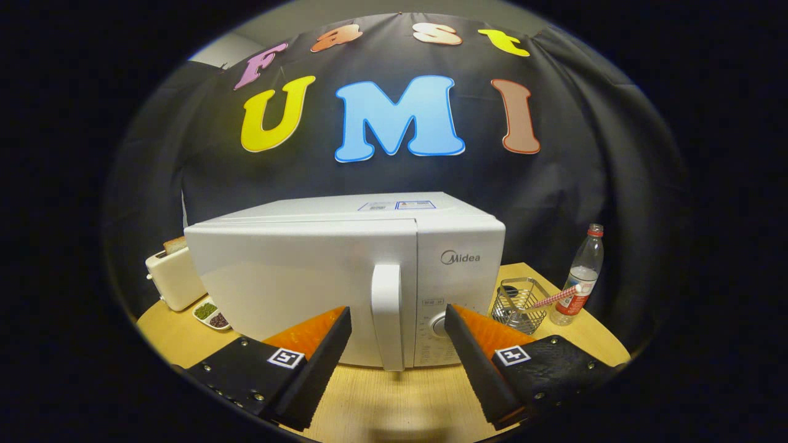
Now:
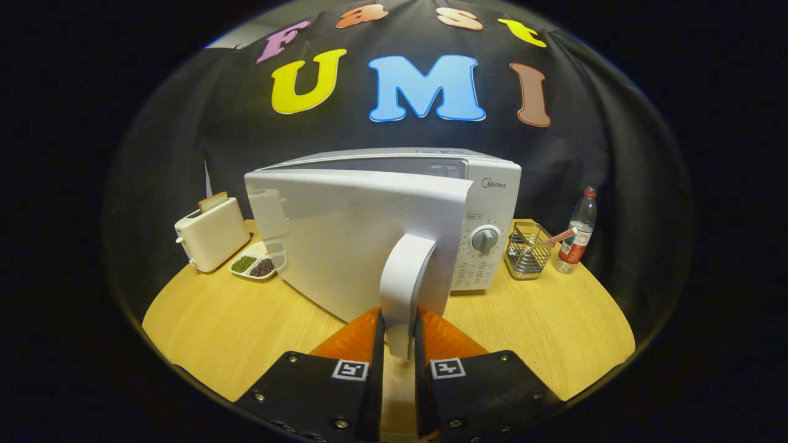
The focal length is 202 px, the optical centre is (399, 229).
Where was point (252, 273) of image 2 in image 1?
[212, 322]
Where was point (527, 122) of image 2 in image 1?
[514, 150]
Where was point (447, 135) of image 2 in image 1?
[422, 174]
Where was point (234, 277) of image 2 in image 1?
[197, 322]
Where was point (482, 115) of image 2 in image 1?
[461, 147]
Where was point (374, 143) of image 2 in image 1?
[341, 185]
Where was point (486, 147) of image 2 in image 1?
[468, 186]
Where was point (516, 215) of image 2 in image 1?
[504, 261]
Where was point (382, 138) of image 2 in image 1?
[349, 182]
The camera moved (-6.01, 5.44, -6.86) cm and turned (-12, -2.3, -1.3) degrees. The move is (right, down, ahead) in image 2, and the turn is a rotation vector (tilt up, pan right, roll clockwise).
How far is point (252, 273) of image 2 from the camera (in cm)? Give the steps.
Match in image 1: (212, 322)
Lens distortion: too large to triangulate
Depth by eye ≈ 35.4 cm
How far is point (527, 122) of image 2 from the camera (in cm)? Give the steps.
Match in image 1: (514, 150)
Lens distortion: too large to triangulate
Depth by eye ≈ 46.2 cm
